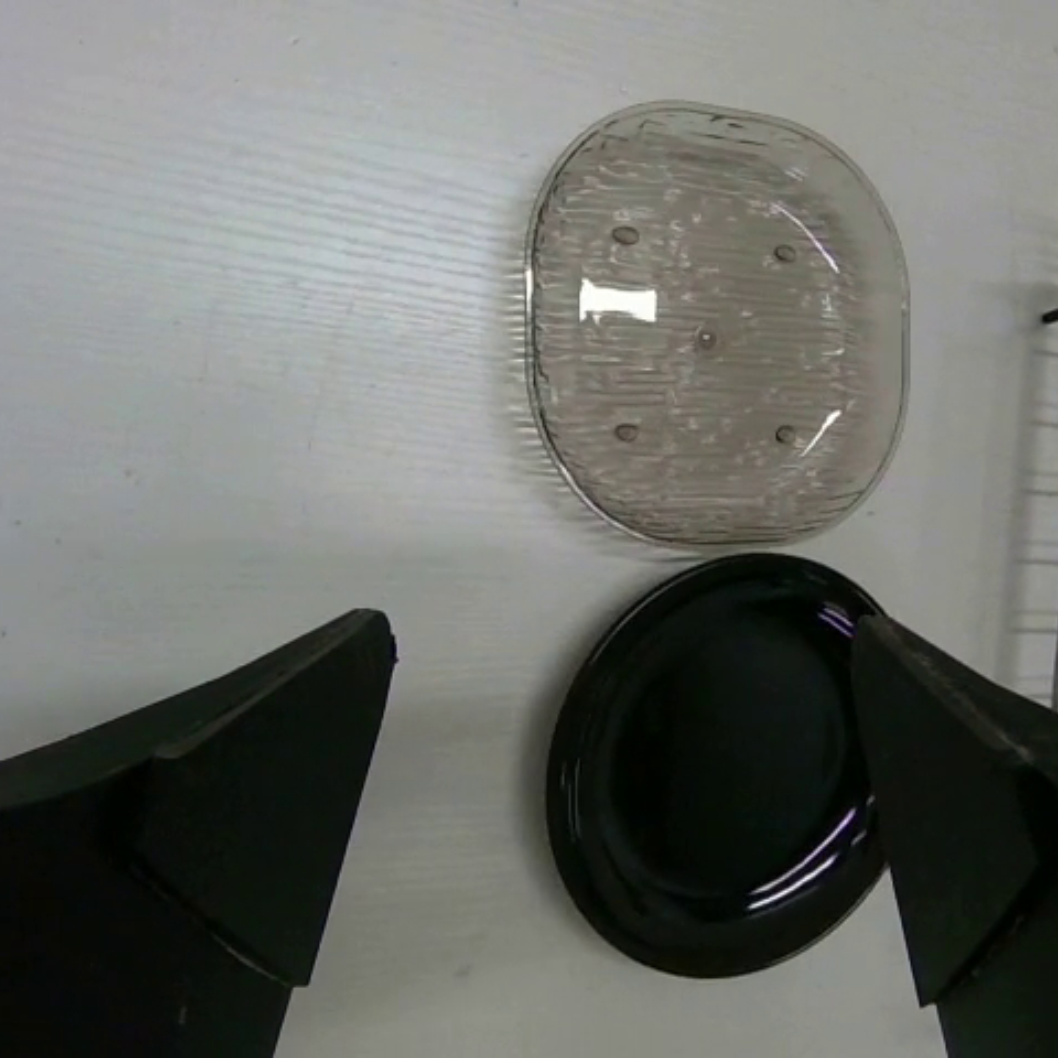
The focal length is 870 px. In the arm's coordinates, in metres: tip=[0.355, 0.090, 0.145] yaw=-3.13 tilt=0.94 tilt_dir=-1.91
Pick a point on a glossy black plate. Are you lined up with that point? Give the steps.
Glossy black plate: pixel (710, 803)
Going straight down, the gripper lands at: (449, 580)
Error right in the picture ≈ 0.089 m
Error up in the picture ≈ -0.081 m
Picture right, in the arm's axes = (cos(yaw), sin(yaw)) = (cos(-3.13), sin(-3.13)) = (-1.000, -0.012)
Picture up, in the arm's axes = (-sin(yaw), cos(yaw)) = (0.012, -1.000)
Move = error right * picture right + error up * picture up = 0.089 * (-1.000, -0.012) + (-0.081) * (0.012, -1.000) = (-0.090, 0.080) m
Goal = tip + move = (0.355, 0.090) + (-0.090, 0.080) = (0.265, 0.170) m
Distance to move = sqrt((-0.090)^2 + 0.080^2) = 0.120 m
Lined up (within 0.02 m)? 0.120 >= 0.02, so no
